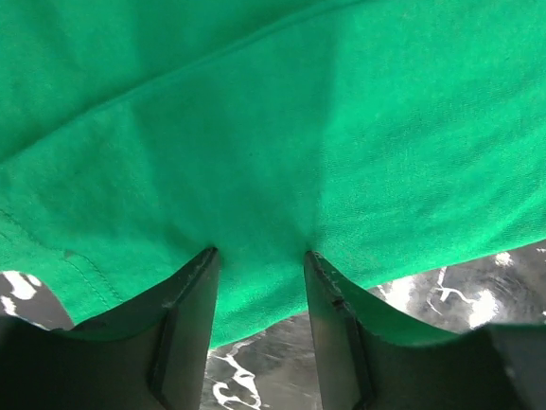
> Checking: how far is the surface at (x=236, y=330) from my camera right now?
A) 8 centimetres B) 17 centimetres
B)
> depth of the surface at (x=193, y=158)
A) 26 centimetres B) 52 centimetres C) 13 centimetres
C)
> At what distance from the camera does the surface at (x=311, y=170) appear?
A) 56 centimetres B) 13 centimetres C) 27 centimetres D) 6 centimetres
B)
> Could you work out the distance between the green cloth at (x=264, y=124) and the surface at (x=29, y=20)?
A) 5 centimetres B) 7 centimetres
B)
